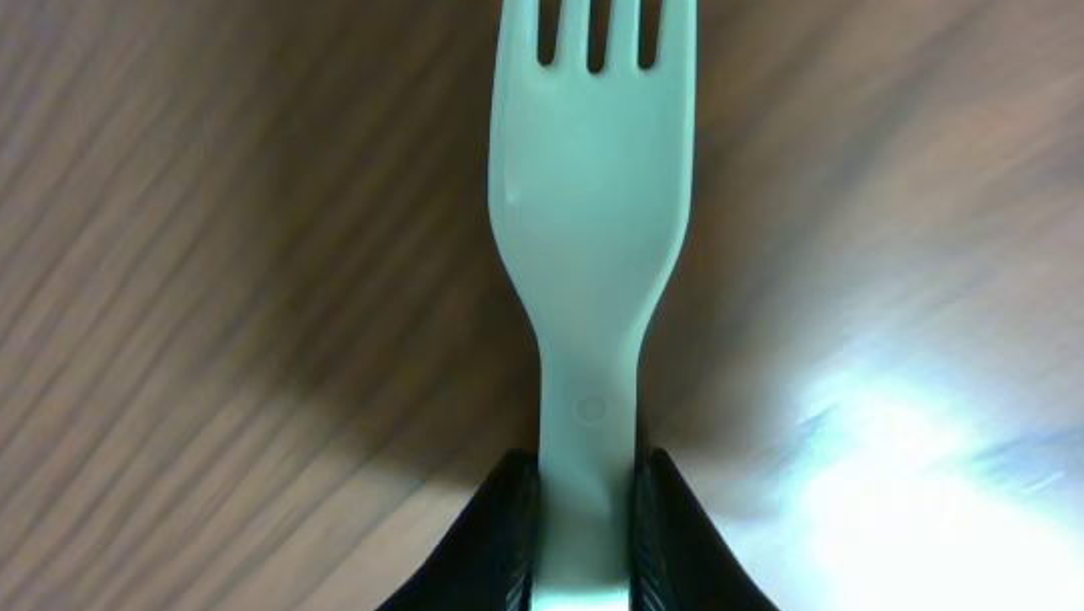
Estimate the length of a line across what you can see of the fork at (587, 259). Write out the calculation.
Physical size ≈ 2.1 cm
Opposite edges: (503, 257), (674, 263)
Size in the image = sqrt((674 - 503)^2 + (263 - 257)^2) = 171 px
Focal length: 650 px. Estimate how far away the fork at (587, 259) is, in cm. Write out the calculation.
Distance = focal length * physical size / size in the image = 650 * 2.1 / 171 = 8.0 cm
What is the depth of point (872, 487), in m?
0.094
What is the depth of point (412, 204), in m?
0.090
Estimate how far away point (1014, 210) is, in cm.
8.2
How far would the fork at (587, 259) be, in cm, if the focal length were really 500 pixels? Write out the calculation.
Distance = focal length * physical size / size in the image = 500 * 2.1 / 171 = 6.1 cm
